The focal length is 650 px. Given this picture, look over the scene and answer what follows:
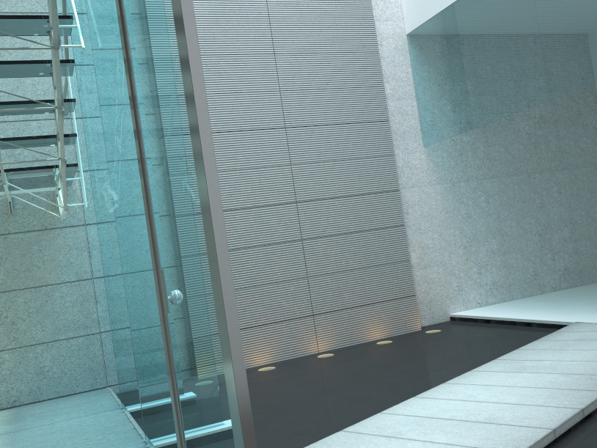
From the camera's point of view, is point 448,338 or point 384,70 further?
point 384,70

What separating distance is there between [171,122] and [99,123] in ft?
5.47

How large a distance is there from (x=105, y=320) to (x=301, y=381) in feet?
4.34

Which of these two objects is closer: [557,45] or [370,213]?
[557,45]

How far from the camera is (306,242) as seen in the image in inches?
210

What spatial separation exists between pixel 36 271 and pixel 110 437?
1831mm

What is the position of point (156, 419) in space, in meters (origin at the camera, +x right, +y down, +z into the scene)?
(-0.58, 0.80, 2.66)

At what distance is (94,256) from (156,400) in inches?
81.1

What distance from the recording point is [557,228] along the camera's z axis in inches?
258

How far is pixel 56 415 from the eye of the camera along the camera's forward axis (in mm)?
4087

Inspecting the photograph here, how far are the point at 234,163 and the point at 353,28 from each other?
5.43 ft

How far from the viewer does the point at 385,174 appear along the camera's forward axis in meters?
5.66

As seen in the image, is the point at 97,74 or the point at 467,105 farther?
the point at 467,105

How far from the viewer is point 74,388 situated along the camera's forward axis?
15.5 ft

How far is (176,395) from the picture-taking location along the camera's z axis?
214 cm

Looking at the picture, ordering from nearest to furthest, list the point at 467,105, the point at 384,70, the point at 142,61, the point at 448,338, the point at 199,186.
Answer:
the point at 199,186
the point at 142,61
the point at 448,338
the point at 467,105
the point at 384,70

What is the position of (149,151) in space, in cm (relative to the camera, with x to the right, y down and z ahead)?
(-47, -23, 206)

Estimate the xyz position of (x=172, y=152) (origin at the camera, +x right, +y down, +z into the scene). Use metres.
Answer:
(-0.34, -0.19, 1.75)

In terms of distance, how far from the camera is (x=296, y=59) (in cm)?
545

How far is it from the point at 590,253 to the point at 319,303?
3.19m

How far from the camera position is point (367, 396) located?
3.60 m

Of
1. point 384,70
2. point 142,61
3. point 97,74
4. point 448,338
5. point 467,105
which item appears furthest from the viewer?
point 384,70

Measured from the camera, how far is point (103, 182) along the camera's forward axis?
134 inches
